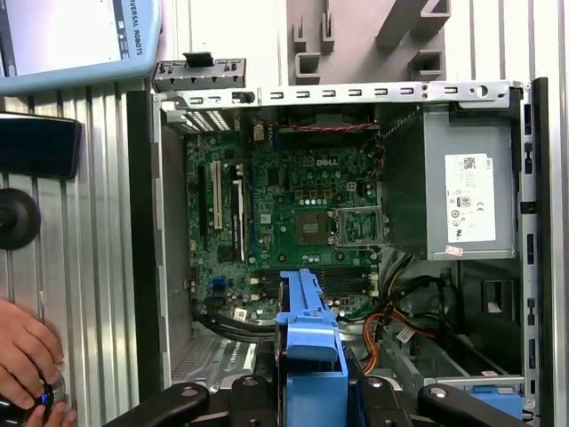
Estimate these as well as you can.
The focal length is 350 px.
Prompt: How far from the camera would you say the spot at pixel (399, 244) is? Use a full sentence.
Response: The image puts the spot at pixel (399, 244) at a depth of 387 mm.

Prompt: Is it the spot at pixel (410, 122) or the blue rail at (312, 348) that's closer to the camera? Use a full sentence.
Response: Checking the spot at pixel (410, 122) against the blue rail at (312, 348), the one with less depth is the blue rail at (312, 348).

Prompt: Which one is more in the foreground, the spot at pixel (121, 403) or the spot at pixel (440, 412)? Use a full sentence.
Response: Looking at the spot at pixel (121, 403) and the spot at pixel (440, 412), what sits nearer the lens is the spot at pixel (440, 412).

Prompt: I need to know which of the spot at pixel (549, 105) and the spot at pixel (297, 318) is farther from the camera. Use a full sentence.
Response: Measured from the camera, the farther of the spot at pixel (549, 105) and the spot at pixel (297, 318) is the spot at pixel (549, 105).

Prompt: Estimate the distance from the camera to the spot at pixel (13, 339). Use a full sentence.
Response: The spot at pixel (13, 339) has a depth from the camera of 432 mm.

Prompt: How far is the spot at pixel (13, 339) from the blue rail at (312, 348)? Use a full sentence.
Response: From the spot at pixel (13, 339) to the blue rail at (312, 348) it is 476 mm.

